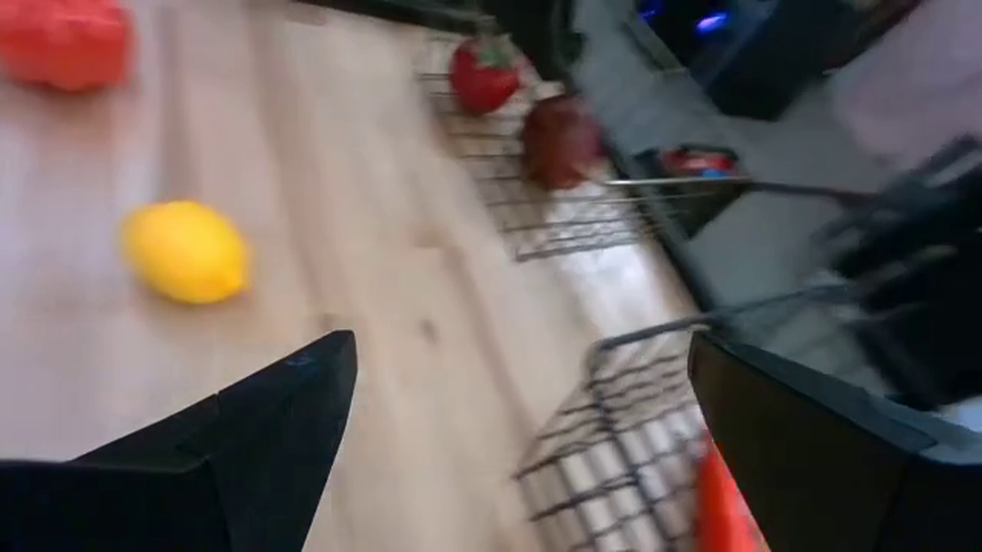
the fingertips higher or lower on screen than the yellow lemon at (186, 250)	Lower
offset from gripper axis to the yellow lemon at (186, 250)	7 inches to the left, 1 inch down
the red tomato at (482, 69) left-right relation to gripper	Left
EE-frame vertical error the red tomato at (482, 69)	3 inches up
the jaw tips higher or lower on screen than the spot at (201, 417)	Higher
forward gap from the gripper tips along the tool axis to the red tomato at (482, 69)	16 inches
